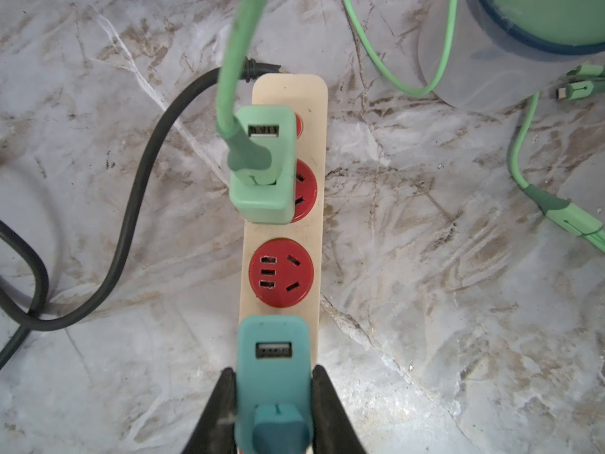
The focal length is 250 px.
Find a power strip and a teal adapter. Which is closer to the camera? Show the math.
Power strip: pixel (295, 90), depth: about 14.8 cm
Teal adapter: pixel (272, 428), depth: about 6.8 cm
Compare the depths: 6.8 < 14.8
Closer: teal adapter
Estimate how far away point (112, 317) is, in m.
0.175
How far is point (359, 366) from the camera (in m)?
0.166
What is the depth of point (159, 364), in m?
0.172
